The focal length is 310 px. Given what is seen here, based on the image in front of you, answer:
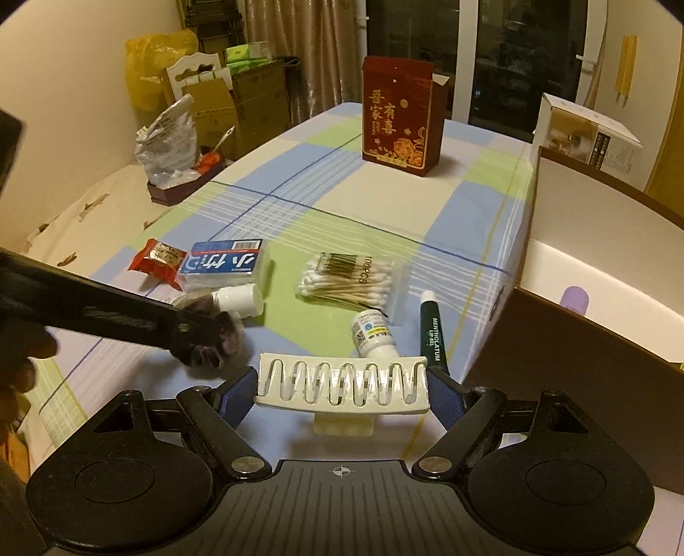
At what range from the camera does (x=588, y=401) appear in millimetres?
134

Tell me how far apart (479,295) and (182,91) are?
51.87 inches

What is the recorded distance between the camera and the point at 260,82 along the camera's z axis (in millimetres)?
1059

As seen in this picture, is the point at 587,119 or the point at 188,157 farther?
the point at 188,157

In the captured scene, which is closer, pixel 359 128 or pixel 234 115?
pixel 359 128

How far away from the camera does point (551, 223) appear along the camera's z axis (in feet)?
1.003

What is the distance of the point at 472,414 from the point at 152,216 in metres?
1.119

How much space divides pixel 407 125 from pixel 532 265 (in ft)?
0.816

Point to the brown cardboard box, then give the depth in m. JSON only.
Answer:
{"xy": [599, 278], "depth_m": 0.287}

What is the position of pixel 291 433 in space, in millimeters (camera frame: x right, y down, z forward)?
(-34, 94, 205)

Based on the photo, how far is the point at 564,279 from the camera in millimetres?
290

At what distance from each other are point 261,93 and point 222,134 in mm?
245

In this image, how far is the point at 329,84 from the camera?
1.390 m

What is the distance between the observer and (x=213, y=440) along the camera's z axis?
6.6 centimetres

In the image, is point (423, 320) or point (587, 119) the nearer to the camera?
point (423, 320)

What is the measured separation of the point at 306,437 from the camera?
0.203 m

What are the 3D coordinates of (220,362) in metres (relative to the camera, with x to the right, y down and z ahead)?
(-0.091, 0.050, 0.228)

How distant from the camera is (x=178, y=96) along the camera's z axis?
1050mm

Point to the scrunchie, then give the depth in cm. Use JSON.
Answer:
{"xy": [213, 337], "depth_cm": 21.5}
